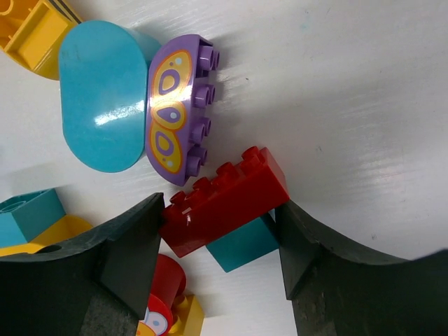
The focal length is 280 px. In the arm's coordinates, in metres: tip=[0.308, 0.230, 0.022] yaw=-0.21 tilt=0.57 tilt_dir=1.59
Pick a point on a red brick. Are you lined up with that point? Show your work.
Red brick: pixel (224, 204)
Where the gripper would land: (219, 201)
Gap right in the picture ≈ 0.007 m
Gap up in the picture ≈ 0.011 m
Picture right, in the arm's axes = (cos(yaw), sin(yaw)) = (cos(-0.21), sin(-0.21)) = (0.978, -0.208)
Picture up, in the arm's axes = (-sin(yaw), cos(yaw)) = (0.208, 0.978)
Move = gap right × picture right + gap up × picture up = 0.007 × (0.978, -0.208) + 0.011 × (0.208, 0.978) = (0.009, 0.009) m
Target = tip + move = (0.308, 0.230) + (0.009, 0.009) = (0.317, 0.239) m
Distance to move = √(0.009² + 0.009²) = 0.013 m
Lined up (within 0.02 m)? 0.013 < 0.02, so yes
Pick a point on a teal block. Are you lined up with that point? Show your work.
Teal block: pixel (243, 247)
Where the gripper would land: (219, 201)
Gap right in the picture ≈ 0.015 m
Gap up in the picture ≈ -0.015 m
Picture right, in the arm's axes = (cos(yaw), sin(yaw)) = (cos(-0.21), sin(-0.21)) = (0.978, -0.208)
Picture up, in the arm's axes = (-sin(yaw), cos(yaw)) = (0.208, 0.978)
Move = gap right × picture right + gap up × picture up = 0.015 × (0.978, -0.208) + (-0.015) × (0.208, 0.978) = (0.012, -0.018) m
Target = tip + move = (0.308, 0.230) + (0.012, -0.018) = (0.320, 0.212) m
Distance to move = √(0.012² + (-0.018)²) = 0.022 m
Lined up (within 0.02 m)? 0.022 ≥ 0.02, so no
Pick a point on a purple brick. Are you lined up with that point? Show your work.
Purple brick: pixel (175, 105)
Where the gripper would land: (219, 201)
Gap right in the picture ≈ -0.013 m
Gap up in the picture ≈ 0.052 m
Picture right, in the arm's axes = (cos(yaw), sin(yaw)) = (cos(-0.21), sin(-0.21)) = (0.978, -0.208)
Picture up, in the arm's axes = (-sin(yaw), cos(yaw)) = (0.208, 0.978)
Move = gap right × picture right + gap up × picture up = -0.013 × (0.978, -0.208) + 0.052 × (0.208, 0.978) = (-0.002, 0.054) m
Target = tip + move = (0.308, 0.230) + (-0.002, 0.054) = (0.306, 0.284) m
Distance to move = √((-0.002)² + 0.054²) = 0.054 m
Lined up (within 0.02 m)? 0.054 ≥ 0.02, so no
